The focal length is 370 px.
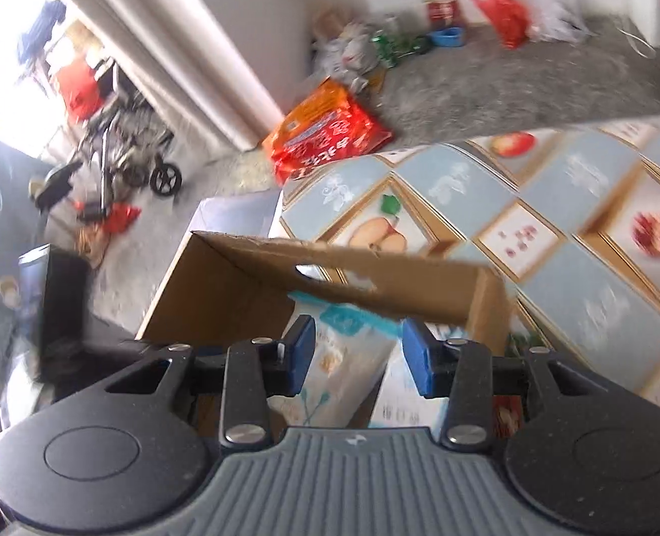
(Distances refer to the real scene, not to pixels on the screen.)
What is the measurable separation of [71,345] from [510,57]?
147.0 cm

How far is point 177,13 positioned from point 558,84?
141.5 centimetres

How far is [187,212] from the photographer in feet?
5.04

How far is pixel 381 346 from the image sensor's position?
0.995 ft

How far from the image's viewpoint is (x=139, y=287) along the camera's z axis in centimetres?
147.1

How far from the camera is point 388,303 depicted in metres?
0.31

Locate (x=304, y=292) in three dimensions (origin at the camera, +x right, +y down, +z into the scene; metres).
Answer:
(-0.026, 0.024, 0.375)

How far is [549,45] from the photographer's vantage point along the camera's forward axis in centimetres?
103.9

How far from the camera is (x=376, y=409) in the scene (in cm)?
27.9

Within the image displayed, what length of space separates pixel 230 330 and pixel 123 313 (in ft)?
4.33

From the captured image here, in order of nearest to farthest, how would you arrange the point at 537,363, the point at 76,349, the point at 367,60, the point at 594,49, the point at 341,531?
the point at 341,531
the point at 537,363
the point at 76,349
the point at 594,49
the point at 367,60

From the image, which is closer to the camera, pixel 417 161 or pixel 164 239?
pixel 417 161

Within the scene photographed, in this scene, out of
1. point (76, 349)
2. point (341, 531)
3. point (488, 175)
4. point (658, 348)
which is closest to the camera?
point (341, 531)

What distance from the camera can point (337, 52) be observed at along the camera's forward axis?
4.541 ft

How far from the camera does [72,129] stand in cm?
175.4

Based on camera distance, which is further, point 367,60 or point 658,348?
point 367,60

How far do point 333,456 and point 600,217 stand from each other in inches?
13.70

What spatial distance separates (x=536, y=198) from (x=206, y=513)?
37.4 cm

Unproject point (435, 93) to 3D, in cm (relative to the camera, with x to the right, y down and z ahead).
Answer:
(36.2, -60.9, 118.0)

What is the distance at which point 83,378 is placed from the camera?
0.16 m

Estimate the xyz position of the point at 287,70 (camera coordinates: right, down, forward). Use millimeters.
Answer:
(-191, -816, 1409)

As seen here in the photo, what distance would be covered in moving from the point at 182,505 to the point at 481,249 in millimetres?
338

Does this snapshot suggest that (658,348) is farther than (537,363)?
Yes
